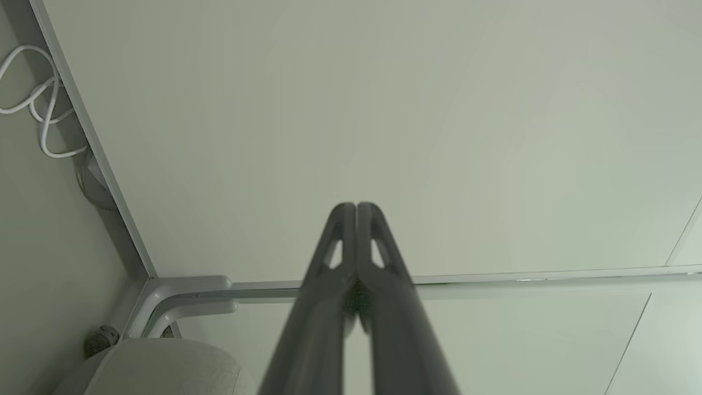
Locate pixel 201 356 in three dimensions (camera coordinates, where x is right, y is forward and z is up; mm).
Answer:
(-248, 684, -263)

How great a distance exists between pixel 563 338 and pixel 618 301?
6.50 inches

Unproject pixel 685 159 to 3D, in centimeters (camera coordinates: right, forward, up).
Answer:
(62.9, 72.1, 7.1)

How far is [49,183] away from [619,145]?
40.06 inches

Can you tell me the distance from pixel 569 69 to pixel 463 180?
0.851ft

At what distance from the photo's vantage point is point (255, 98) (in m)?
0.679

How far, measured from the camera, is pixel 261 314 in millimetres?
997

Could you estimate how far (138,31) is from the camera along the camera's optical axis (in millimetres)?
618

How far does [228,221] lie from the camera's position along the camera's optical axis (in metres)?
0.831

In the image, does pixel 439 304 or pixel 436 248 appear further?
pixel 439 304

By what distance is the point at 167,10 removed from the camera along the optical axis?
1.965 ft

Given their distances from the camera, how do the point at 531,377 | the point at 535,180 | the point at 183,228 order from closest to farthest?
1. the point at 535,180
2. the point at 183,228
3. the point at 531,377

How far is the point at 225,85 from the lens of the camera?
0.666m

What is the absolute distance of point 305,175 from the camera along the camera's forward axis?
2.515 ft

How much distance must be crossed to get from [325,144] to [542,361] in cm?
82.5

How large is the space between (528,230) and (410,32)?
0.480 m

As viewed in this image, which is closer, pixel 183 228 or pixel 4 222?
pixel 4 222

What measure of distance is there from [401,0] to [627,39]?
362 mm

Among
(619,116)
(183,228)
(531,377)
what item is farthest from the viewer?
(531,377)

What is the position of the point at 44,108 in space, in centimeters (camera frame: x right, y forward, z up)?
(-52.7, 69.6, 15.3)

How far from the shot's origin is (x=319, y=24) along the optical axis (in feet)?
1.999

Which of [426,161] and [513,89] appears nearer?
[513,89]

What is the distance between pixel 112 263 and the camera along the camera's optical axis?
2.906 ft
